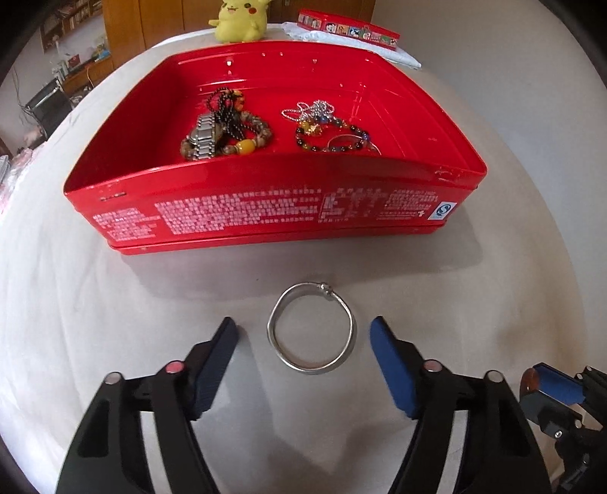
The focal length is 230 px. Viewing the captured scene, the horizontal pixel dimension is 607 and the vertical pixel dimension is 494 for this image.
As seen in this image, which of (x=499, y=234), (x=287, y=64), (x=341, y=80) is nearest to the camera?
(x=499, y=234)

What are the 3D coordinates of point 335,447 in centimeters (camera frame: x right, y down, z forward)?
(1.7, 10.0, 9.3)

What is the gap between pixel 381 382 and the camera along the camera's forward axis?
11.2 cm

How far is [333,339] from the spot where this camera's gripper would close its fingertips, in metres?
0.021

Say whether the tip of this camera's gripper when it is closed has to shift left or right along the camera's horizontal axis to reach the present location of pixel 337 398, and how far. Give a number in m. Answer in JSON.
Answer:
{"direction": "right", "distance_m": 0.018}

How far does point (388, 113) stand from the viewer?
20.7cm

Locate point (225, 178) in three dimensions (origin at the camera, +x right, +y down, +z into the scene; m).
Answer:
(-0.032, -0.033, 0.088)

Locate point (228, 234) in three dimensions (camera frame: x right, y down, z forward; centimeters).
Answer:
(-4.2, -1.4, 12.5)

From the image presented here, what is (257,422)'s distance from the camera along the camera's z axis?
0.319 ft

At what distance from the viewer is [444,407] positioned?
51 mm

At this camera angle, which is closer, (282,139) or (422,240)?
(422,240)

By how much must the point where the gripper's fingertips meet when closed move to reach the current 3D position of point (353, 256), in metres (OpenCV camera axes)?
(0.031, -0.037, 0.014)

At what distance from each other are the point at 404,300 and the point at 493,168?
0.904 ft

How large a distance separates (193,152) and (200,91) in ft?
0.470

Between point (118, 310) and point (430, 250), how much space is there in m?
0.218

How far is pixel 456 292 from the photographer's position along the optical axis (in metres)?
0.140

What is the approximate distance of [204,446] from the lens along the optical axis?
0.086 meters

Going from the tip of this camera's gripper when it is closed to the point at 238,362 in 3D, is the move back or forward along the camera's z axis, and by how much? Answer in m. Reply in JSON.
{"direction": "back", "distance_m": 0.020}

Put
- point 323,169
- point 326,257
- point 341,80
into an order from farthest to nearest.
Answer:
1. point 341,80
2. point 326,257
3. point 323,169

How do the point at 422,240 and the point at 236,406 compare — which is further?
the point at 422,240

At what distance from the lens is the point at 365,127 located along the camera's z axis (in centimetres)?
21.1

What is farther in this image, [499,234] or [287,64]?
[287,64]

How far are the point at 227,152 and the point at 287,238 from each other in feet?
0.289

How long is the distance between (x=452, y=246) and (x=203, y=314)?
180 mm

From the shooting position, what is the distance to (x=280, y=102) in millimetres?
219

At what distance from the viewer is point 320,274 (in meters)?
0.137

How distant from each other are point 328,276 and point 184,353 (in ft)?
0.309
